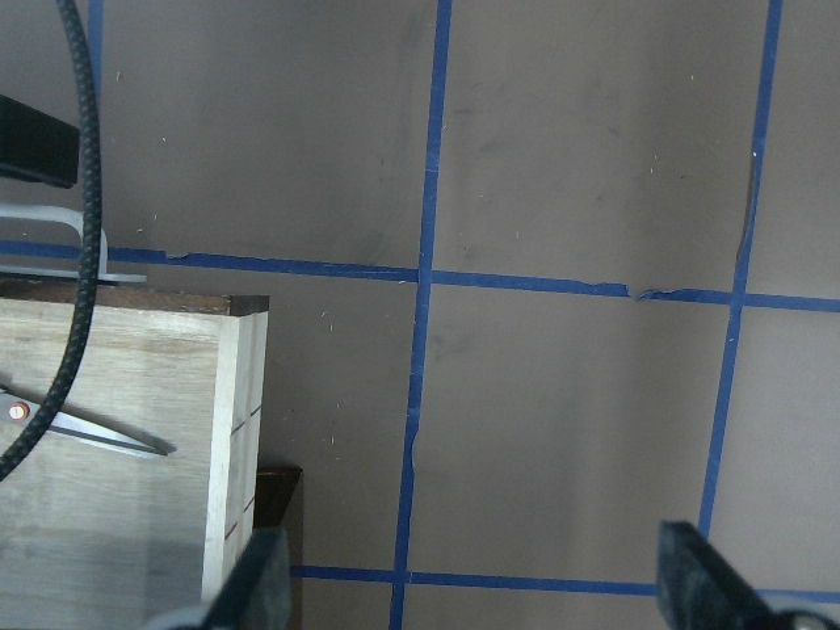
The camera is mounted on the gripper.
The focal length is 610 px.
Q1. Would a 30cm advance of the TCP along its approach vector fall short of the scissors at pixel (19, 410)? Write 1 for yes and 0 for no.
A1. 0

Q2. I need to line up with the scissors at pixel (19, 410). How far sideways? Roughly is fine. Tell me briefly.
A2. Something like 24cm left.

